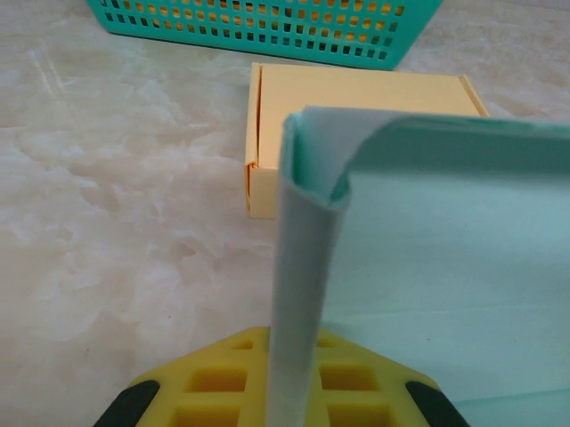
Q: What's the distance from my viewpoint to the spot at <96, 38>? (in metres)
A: Looks like 0.321 m.
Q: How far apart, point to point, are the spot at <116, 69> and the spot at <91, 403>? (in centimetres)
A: Roughly 25.8 cm in a straight line.
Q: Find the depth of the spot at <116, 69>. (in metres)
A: The camera is 0.293 m from the spot at <116, 69>.
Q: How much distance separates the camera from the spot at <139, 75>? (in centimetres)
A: It's roughly 29.1 cm from the lens.
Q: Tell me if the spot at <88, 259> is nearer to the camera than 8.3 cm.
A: No.
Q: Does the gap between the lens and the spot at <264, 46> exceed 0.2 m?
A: Yes.
